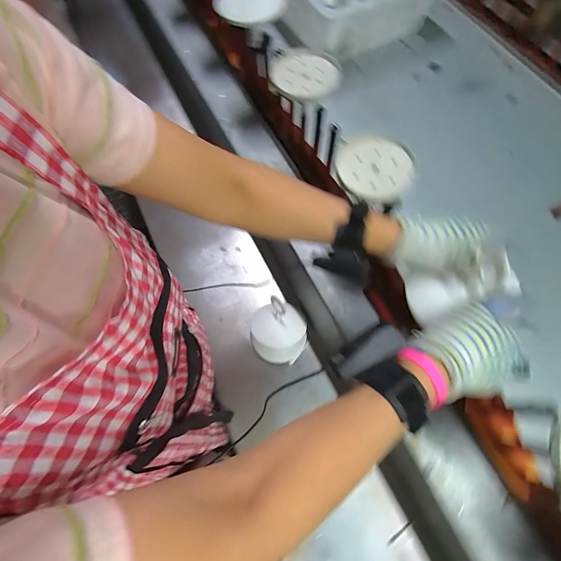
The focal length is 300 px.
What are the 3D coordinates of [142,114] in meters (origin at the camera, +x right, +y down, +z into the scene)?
(-0.110, -0.132, 0.238)

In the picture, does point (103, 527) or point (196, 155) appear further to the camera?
point (196, 155)

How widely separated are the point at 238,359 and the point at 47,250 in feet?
1.796

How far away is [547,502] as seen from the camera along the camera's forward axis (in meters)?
0.395

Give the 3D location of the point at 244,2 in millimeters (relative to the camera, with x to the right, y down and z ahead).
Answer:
(-69, -528, 571)

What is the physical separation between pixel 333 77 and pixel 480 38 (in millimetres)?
592

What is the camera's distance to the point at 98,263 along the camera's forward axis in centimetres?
21.9

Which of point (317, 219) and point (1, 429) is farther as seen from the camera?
point (317, 219)

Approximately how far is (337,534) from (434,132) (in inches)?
35.95

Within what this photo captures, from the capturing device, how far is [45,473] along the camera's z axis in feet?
0.607

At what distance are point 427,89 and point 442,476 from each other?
824mm

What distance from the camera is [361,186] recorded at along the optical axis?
42.0 centimetres

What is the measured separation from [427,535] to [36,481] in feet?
2.188

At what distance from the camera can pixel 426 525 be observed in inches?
22.22

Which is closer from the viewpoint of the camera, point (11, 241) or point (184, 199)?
point (11, 241)

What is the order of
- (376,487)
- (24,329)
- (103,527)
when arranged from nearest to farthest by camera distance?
(103,527), (24,329), (376,487)

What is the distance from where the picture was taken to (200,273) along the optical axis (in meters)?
0.770

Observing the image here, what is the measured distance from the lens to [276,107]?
2.255 ft

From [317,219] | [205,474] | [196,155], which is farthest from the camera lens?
[317,219]

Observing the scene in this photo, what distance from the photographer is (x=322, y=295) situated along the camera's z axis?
1.845 ft

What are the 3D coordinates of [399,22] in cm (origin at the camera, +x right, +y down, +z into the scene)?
(30.4, -66.1, 77.0)

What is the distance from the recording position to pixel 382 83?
2.490 ft

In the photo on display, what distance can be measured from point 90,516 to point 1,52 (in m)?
0.257
